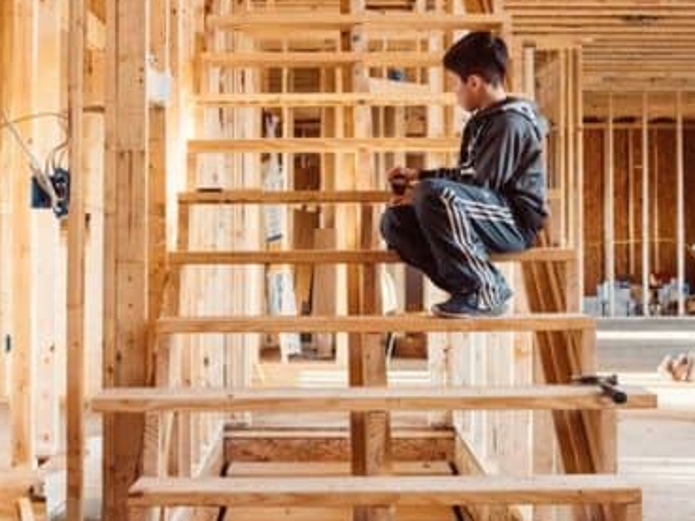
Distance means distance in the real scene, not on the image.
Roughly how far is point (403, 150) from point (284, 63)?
0.84m

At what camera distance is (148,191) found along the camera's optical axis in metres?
3.64

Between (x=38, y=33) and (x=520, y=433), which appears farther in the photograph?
(x=38, y=33)

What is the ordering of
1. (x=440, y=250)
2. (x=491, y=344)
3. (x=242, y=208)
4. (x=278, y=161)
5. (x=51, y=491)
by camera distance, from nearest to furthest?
(x=440, y=250) < (x=51, y=491) < (x=491, y=344) < (x=242, y=208) < (x=278, y=161)

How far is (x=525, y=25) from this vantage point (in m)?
10.2

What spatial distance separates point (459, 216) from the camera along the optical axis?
3.50m

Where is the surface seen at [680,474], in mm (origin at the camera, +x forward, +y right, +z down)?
(5340, 1507, 971)

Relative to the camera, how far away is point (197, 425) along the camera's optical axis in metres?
4.48

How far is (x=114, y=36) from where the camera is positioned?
345 centimetres

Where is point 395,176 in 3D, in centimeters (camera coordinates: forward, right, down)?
(373, 16, -28)

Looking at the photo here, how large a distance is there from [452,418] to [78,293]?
282cm

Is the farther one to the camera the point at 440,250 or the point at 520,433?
the point at 520,433

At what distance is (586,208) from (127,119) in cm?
1337

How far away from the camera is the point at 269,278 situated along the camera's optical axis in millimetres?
9610

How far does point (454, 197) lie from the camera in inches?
137

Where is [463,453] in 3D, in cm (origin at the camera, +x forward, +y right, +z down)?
(551, 55, 93)

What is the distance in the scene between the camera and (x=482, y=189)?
3594 mm

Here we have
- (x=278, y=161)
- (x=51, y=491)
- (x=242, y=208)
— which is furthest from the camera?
(x=278, y=161)

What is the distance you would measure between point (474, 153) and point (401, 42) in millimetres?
6167

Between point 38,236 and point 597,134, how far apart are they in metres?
12.0

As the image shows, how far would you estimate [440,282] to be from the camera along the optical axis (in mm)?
3588

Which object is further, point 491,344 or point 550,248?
point 491,344

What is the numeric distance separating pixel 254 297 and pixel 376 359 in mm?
3028
